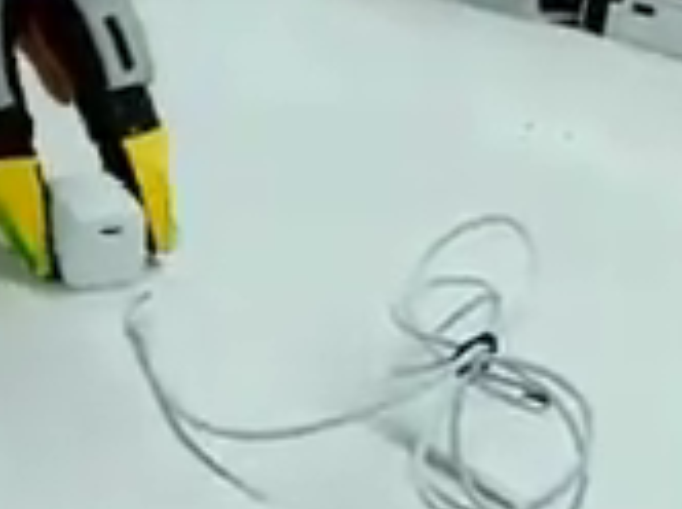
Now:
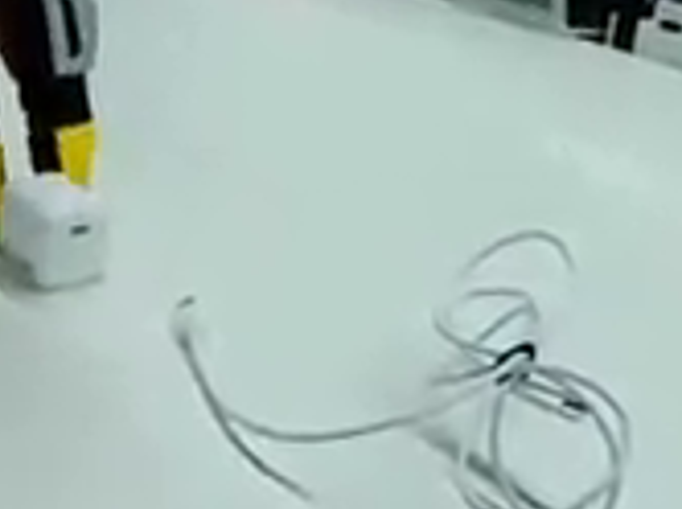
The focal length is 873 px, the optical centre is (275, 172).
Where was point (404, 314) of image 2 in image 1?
[361, 305]
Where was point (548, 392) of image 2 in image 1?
[509, 383]
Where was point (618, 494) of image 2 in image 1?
[585, 489]
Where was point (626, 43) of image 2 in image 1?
[598, 26]
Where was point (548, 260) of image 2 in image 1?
[510, 247]
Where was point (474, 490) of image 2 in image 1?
[432, 487]
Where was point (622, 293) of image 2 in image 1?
[589, 279]
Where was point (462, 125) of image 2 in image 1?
[427, 111]
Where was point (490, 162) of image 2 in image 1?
[456, 148]
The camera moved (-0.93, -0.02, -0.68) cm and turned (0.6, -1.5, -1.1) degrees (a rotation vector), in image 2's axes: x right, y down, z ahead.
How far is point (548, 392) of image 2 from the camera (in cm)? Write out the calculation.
In image 1: (509, 383)
Lens distortion: too large to triangulate
Depth ~ 31.5 cm
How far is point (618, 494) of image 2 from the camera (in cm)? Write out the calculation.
In image 1: (585, 489)
Lens distortion: too large to triangulate
Depth ~ 26.0 cm
